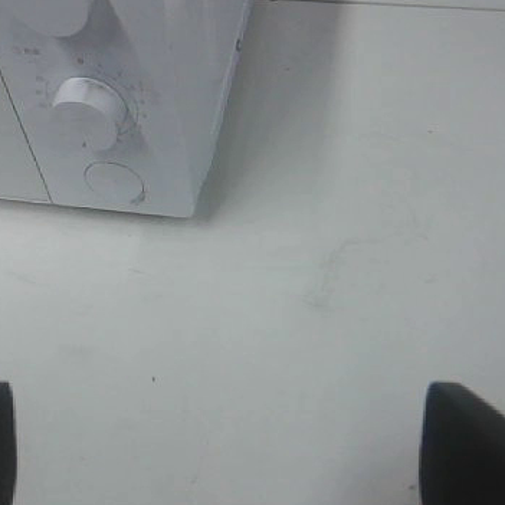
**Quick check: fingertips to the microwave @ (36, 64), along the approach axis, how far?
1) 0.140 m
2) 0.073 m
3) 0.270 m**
3

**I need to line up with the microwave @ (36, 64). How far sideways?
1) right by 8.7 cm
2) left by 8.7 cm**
2

